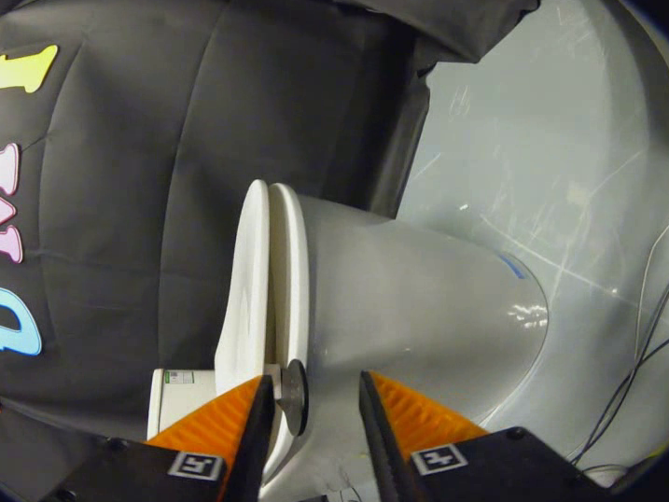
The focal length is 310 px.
Report the depth value at the spot at <507, 418>.
36.9 cm

Report the point-to-point distance between the spot at <130, 248> and the spot at <507, 418>.
88.6 cm

Given the spot at <525, 173> and the spot at <90, 172>, return the one closer to the camera.
the spot at <525, 173>

From the spot at <405, 212>, how far is the spot at <571, 198>?
49.1 cm

In terms of depth, which comes first from the camera: the spot at <405, 212> or the spot at <443, 181>?
the spot at <443, 181>

How much more depth does the spot at <130, 248> have than the spot at <571, 198>?
28.1 cm

